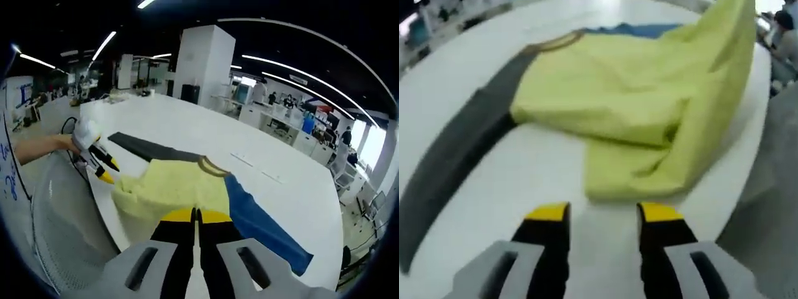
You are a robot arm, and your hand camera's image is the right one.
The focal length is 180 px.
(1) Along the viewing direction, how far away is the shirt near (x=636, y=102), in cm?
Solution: 17.7 cm.
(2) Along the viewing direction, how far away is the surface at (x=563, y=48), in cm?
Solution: 29.5 cm.
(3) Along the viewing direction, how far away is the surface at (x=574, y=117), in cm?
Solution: 18.1 cm.
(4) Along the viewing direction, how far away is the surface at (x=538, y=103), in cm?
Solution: 19.1 cm.
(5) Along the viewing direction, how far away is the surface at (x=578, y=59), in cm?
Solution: 26.8 cm.
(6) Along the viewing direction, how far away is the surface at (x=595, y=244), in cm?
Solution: 12.7 cm.
